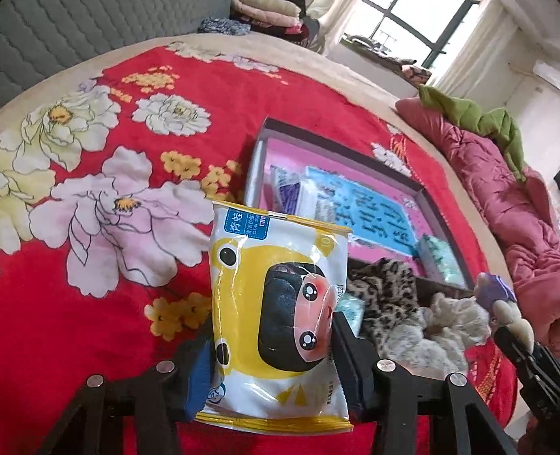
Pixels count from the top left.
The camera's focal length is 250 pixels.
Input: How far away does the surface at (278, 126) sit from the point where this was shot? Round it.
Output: The depth is 13 inches.
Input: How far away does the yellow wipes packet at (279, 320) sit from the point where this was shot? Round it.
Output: The depth is 4 inches.
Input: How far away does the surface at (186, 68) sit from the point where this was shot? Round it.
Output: The depth is 16 inches.
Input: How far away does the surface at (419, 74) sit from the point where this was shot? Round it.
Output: The depth is 87 inches.
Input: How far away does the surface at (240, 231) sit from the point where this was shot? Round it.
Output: The depth is 5 inches.
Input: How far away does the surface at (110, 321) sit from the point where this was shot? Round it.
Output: The depth is 5 inches.
